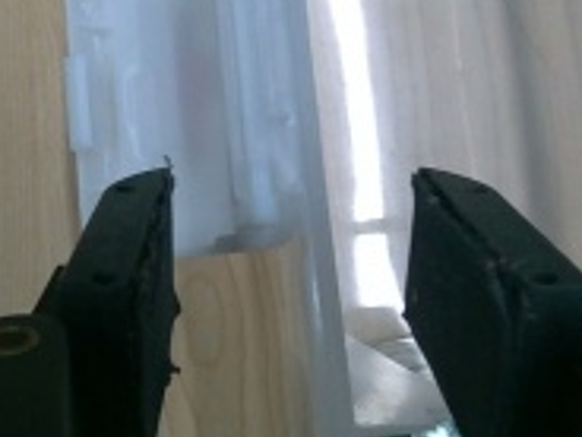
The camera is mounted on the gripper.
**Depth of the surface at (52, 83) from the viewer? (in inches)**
7.6in

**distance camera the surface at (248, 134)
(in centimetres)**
10.1cm

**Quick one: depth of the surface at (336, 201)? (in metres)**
0.201m

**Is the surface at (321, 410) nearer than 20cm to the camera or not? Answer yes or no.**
yes

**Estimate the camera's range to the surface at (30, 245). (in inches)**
7.5in

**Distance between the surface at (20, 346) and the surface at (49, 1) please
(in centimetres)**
15.5cm

